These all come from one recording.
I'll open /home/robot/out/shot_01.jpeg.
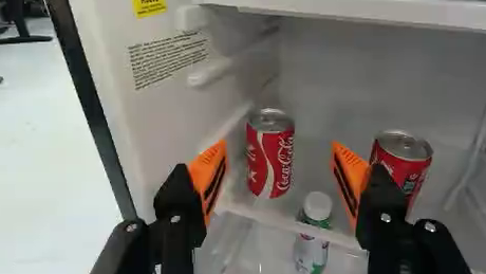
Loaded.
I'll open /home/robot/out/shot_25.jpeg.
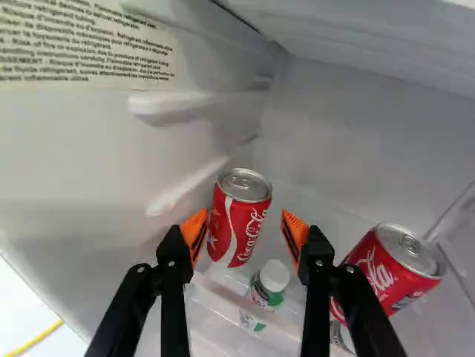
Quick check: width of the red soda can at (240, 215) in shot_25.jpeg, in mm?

52 mm

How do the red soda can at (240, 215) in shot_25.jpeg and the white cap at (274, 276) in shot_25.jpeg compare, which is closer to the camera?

the red soda can

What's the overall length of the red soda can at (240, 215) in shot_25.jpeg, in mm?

106 mm

